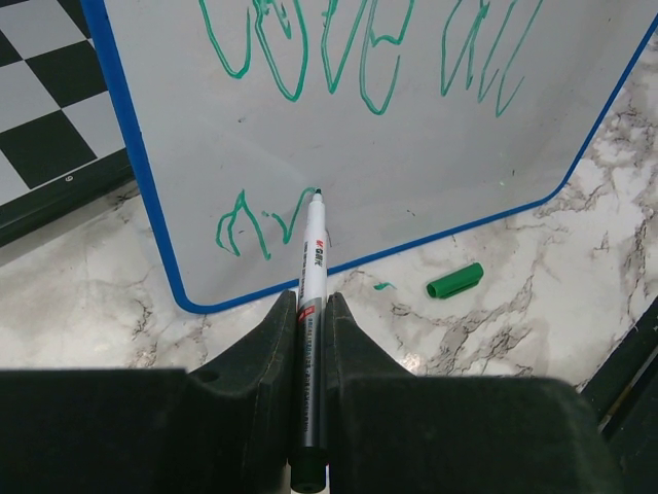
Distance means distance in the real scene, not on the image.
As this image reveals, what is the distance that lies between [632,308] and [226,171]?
33.2 centimetres

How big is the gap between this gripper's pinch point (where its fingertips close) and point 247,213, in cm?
6.5

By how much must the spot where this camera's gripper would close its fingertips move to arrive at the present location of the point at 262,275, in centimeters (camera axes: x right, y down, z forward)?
(-3.2, -0.6, 7.6)

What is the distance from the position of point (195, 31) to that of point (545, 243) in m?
0.288

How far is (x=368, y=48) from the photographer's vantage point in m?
0.164

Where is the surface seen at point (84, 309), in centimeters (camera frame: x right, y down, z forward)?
(-13.0, 3.0, 21.0)

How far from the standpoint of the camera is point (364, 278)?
10.27 inches

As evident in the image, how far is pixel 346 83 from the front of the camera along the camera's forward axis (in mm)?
170

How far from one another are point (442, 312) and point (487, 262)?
0.184ft

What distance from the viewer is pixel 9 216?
194mm

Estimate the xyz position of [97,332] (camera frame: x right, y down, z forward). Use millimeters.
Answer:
(-122, 42, 208)

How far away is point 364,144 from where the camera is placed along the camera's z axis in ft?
0.644

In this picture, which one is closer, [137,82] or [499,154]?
[137,82]

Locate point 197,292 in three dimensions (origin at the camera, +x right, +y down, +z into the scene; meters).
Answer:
(-0.070, 0.021, 0.211)

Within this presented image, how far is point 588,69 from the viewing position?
0.238 m

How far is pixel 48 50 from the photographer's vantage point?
226 millimetres

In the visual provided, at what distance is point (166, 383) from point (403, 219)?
0.747 feet

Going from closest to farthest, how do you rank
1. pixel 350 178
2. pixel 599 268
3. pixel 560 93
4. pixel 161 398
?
pixel 161 398
pixel 350 178
pixel 560 93
pixel 599 268

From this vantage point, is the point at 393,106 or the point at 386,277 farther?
the point at 386,277

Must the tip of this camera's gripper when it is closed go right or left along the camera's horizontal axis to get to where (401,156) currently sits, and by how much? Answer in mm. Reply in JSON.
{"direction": "right", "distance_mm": 43}

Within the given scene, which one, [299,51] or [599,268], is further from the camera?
[599,268]

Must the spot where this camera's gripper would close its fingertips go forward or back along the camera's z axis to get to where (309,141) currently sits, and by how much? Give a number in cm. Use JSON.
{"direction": "forward", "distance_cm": 3.1}

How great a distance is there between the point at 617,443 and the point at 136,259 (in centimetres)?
33.7

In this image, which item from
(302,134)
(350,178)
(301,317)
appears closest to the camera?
(301,317)

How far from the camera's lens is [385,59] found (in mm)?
170

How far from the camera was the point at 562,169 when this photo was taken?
30.2 cm

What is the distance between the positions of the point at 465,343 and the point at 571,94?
170mm
